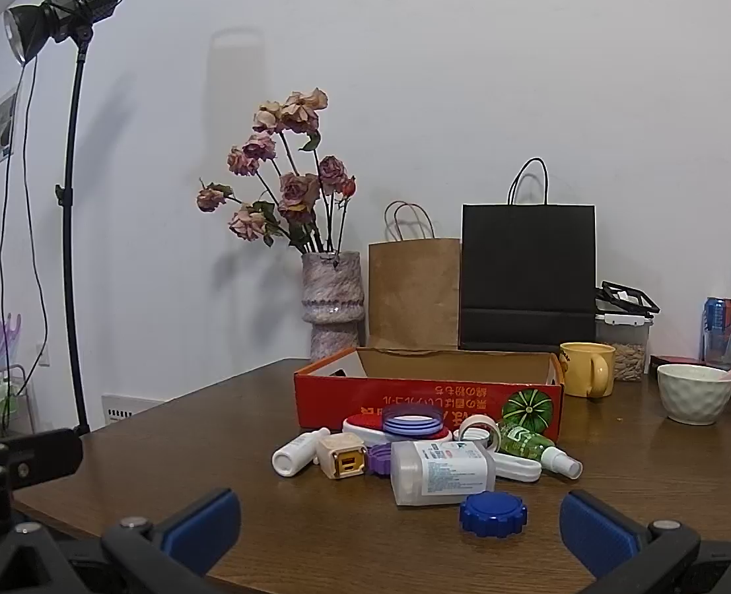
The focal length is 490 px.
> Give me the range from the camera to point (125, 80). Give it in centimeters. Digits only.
139.4
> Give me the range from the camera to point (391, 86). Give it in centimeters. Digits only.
107.2
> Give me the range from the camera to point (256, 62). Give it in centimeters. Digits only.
120.3
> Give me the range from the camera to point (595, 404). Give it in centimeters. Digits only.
67.9
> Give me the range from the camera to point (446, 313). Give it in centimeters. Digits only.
97.2
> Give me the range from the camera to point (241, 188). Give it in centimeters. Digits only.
122.1
